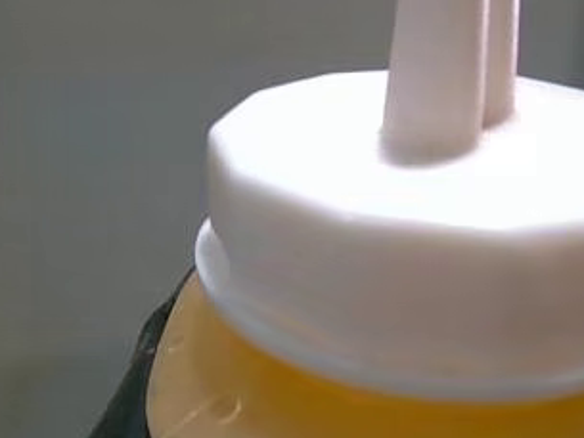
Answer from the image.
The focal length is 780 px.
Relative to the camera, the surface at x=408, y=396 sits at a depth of 0.054m.
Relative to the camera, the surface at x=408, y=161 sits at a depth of 0.058m.
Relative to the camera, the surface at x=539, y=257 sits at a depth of 0.052m.
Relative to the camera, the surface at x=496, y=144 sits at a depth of 0.061m.
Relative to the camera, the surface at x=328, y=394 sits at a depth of 0.055m.
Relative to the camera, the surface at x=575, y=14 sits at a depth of 0.343m.
